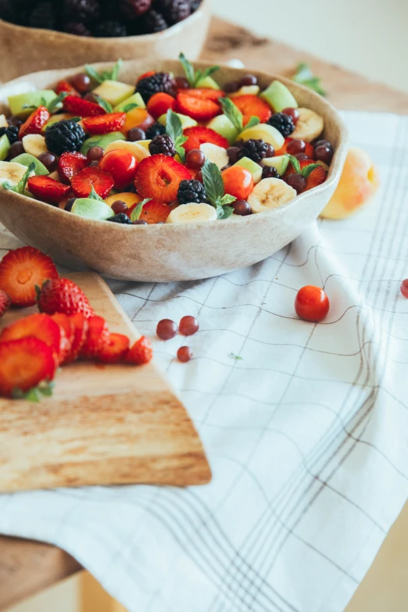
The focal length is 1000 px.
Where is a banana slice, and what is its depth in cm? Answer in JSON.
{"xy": [192, 213], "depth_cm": 64.8}
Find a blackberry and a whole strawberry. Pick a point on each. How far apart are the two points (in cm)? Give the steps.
Blackberry: at (64, 137), depth ≈ 70.0 cm
Whole strawberry: at (62, 298), depth ≈ 60.4 cm
Difference across the image ≈ 11.4 cm
Depth difference = 70.0 − 60.4 = 9.6 cm
Total distance = √(difference across the image² + depth difference²) = √(11.4² + 9.6²) = 14.9 cm
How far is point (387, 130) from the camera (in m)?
0.878
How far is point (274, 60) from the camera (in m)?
0.989
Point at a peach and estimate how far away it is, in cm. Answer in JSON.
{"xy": [353, 185], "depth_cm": 76.2}
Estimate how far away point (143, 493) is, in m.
0.555
